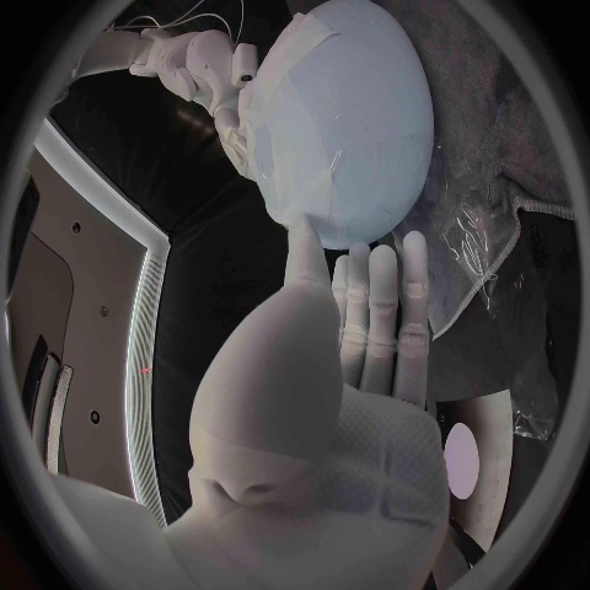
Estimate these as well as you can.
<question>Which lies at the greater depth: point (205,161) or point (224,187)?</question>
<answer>point (224,187)</answer>
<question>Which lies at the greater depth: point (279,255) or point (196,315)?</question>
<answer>point (196,315)</answer>
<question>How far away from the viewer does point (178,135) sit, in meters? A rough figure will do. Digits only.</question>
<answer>0.90</answer>
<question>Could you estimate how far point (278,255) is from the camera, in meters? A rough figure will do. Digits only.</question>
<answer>0.87</answer>
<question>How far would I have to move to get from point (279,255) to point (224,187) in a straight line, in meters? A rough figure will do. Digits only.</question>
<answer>0.96</answer>
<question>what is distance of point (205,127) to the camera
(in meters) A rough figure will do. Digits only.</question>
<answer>0.93</answer>
